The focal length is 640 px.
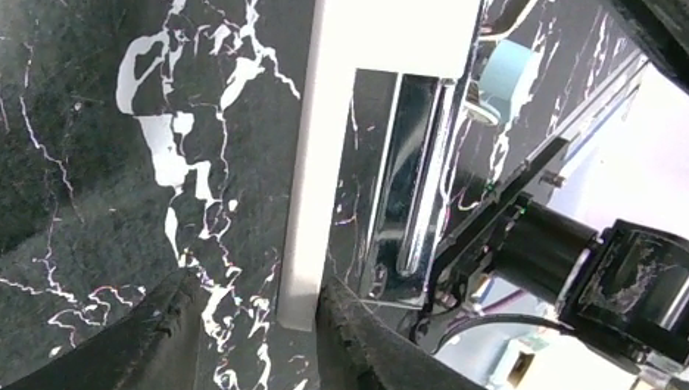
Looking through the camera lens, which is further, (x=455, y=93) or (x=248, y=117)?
(x=248, y=117)

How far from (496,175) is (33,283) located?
34.4 cm

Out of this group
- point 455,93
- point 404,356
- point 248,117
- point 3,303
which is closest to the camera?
point 404,356

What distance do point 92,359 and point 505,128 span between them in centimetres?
35.7

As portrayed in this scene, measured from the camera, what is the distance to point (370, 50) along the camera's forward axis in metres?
0.11

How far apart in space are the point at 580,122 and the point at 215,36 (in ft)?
1.56

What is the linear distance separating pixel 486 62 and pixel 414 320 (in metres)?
0.23

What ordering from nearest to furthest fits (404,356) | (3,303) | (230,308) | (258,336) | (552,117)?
(404,356) < (3,303) < (230,308) < (258,336) < (552,117)

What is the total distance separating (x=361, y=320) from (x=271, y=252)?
0.14m

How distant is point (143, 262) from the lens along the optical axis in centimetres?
18.6

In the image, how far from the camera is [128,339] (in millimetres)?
96

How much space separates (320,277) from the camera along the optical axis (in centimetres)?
13.0

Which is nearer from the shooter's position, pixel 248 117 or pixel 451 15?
pixel 451 15

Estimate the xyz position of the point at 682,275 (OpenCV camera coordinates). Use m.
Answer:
(0.205, 0.050, 0.414)

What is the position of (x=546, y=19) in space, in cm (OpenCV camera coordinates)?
(11.6, -10.1, 38.7)

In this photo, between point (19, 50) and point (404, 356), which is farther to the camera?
point (19, 50)

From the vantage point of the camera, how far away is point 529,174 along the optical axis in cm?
49.8

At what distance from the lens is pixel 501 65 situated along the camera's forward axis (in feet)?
0.86

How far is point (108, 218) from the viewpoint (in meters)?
0.17

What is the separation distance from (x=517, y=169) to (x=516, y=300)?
0.442ft

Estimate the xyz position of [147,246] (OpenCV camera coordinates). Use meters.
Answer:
(-0.059, 0.015, 0.184)

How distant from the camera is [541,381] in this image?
874 millimetres

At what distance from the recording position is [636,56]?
0.64m
